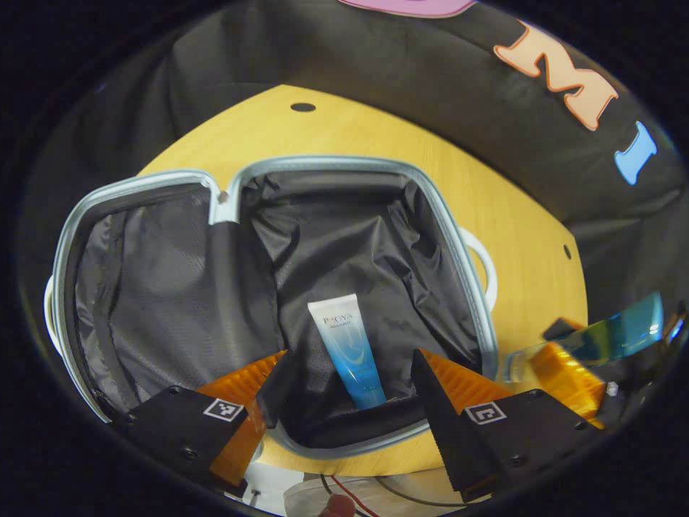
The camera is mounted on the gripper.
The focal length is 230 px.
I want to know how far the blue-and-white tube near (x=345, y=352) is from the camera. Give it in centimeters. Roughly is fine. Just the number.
19

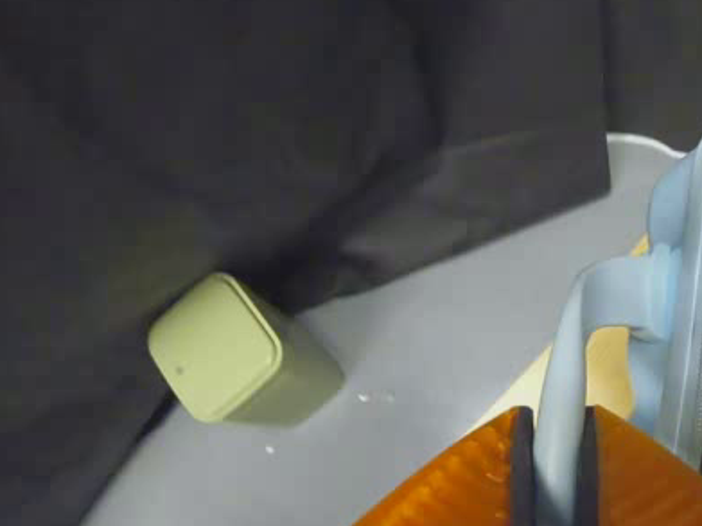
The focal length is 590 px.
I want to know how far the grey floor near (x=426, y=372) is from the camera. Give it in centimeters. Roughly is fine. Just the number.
94

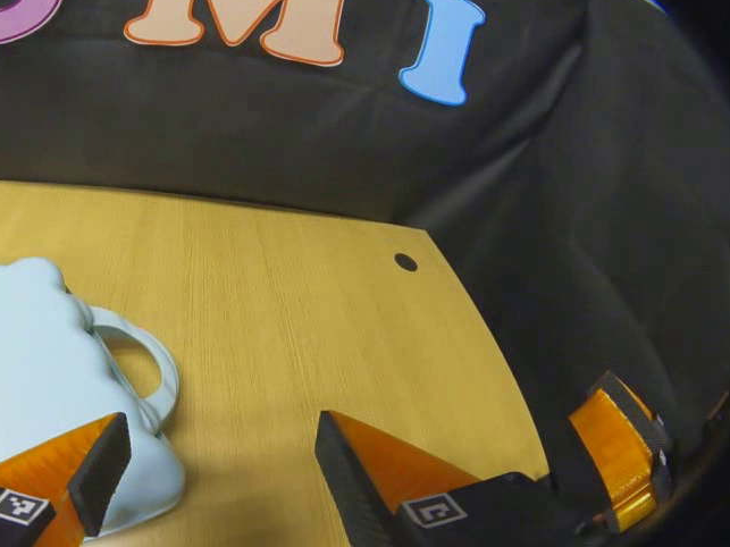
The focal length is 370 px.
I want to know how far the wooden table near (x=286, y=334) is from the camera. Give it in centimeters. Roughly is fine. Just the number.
46

